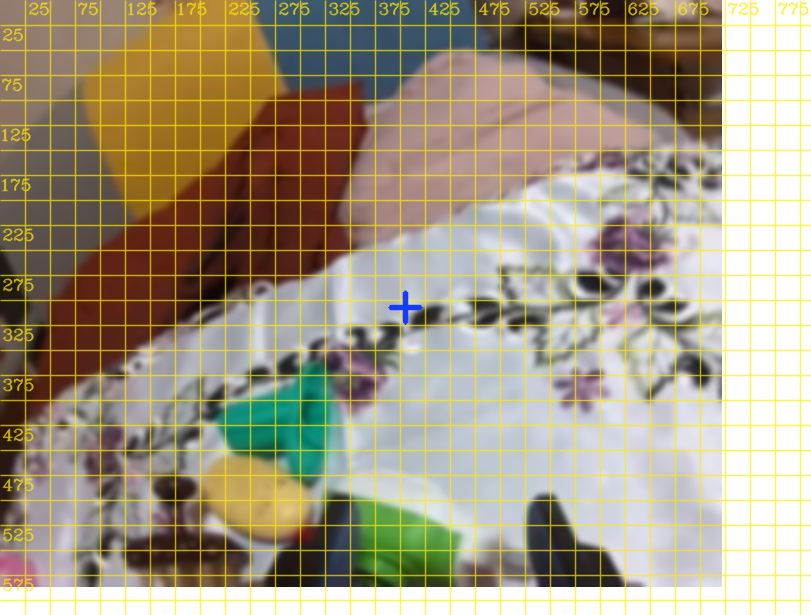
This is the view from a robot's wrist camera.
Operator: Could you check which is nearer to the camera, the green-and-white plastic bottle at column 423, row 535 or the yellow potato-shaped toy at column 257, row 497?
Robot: The green-and-white plastic bottle.
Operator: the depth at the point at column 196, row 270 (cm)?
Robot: 61 centimeters.
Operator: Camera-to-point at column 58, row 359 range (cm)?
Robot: 73 centimeters.
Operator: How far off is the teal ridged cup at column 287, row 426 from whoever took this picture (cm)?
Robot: 23 centimeters.
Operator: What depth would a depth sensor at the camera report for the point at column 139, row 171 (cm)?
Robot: 82 centimeters.
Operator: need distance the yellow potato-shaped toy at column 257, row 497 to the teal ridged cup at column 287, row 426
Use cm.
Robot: 4 centimeters.
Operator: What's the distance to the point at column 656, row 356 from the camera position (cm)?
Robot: 21 centimeters.
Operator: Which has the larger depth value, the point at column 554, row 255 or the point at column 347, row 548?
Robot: The point at column 554, row 255.
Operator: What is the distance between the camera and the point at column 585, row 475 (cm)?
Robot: 18 centimeters.
